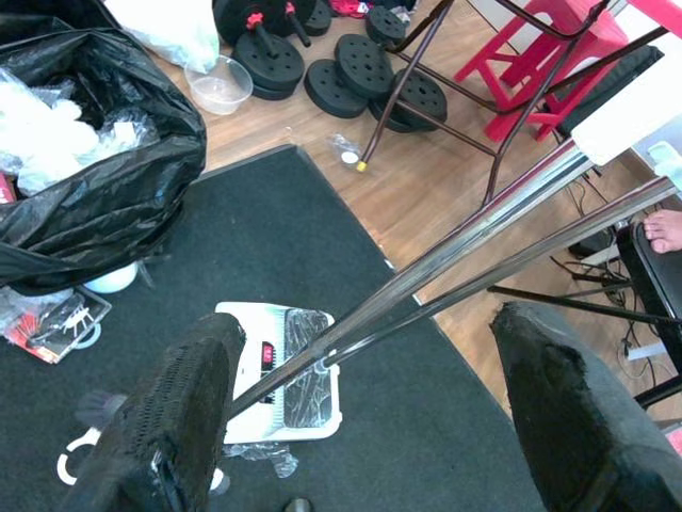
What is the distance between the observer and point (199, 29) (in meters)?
1.09

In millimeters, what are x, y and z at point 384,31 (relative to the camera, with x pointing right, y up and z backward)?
(139, 799, -1560)

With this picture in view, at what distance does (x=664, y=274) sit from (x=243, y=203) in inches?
39.26

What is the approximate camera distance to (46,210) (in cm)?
64.1

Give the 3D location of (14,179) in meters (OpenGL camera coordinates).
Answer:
(-0.549, 0.119, -0.711)

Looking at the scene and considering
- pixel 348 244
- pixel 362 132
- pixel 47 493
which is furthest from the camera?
pixel 362 132

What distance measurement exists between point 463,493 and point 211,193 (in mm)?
893

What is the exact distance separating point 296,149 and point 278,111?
144 millimetres

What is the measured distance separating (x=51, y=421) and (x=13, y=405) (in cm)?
6.1

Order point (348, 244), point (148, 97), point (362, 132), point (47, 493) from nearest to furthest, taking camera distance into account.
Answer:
point (47, 493) < point (148, 97) < point (348, 244) < point (362, 132)

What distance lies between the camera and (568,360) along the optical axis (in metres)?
0.08

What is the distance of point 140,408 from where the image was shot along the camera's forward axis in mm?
69

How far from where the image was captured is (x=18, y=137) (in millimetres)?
693

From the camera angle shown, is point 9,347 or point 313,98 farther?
point 313,98

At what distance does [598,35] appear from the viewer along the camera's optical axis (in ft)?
4.29

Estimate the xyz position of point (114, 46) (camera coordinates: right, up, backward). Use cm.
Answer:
(-41.1, 36.5, -76.5)

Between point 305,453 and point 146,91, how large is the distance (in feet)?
2.48

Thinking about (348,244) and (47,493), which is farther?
(348,244)

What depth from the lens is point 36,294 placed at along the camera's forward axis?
688 millimetres

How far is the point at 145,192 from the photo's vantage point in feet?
2.58

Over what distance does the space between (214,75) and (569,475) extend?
1.28m

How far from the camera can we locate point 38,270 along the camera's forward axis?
0.62 metres

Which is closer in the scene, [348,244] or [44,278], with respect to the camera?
[44,278]
